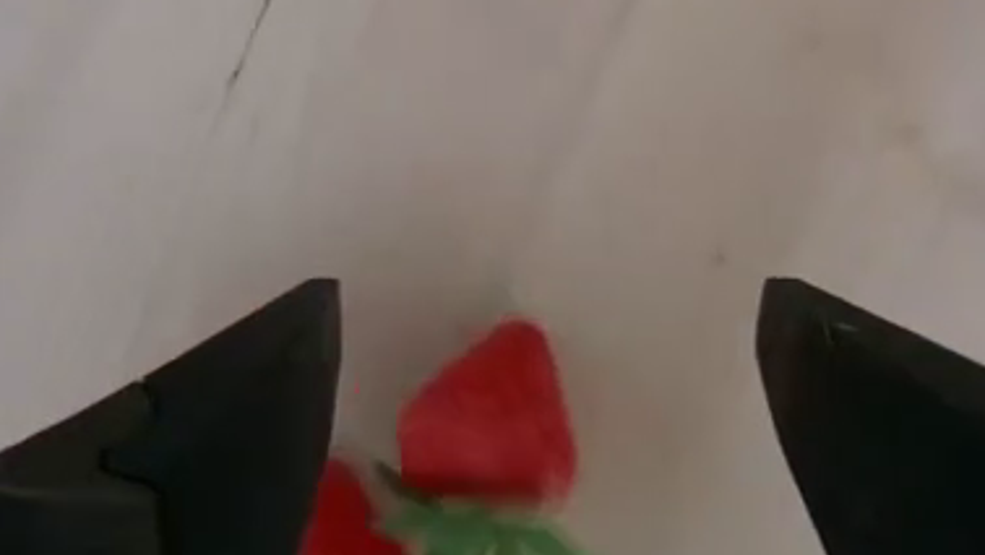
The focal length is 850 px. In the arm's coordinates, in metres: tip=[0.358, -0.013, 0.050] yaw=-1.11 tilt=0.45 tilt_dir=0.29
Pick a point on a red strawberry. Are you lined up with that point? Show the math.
Red strawberry: pixel (485, 441)
Going straight down, the gripper lands at: (481, 301)
Offset right in the image ~ -0.002 m
Offset up in the image ~ -0.021 m
Image right, in the arm's axes = (cos(yaw), sin(yaw)) = (cos(-1.11), sin(-1.11)) = (0.445, -0.896)
Image up, in the arm's axes = (-sin(yaw), cos(yaw)) = (0.896, 0.445)
Move = offset right * image right + offset up * image up = -0.002 * (0.445, -0.896) + (-0.021) * (0.896, 0.445) = (-0.020, -0.008) m
Goal = tip + move = (0.358, -0.013) + (-0.020, -0.008) = (0.338, -0.021) m
Length of the move = sqrt((-0.020)**2 + (-0.008)**2) = 0.022 m
Lined up (within 0.02 m)? 0.022 >= 0.02, so no
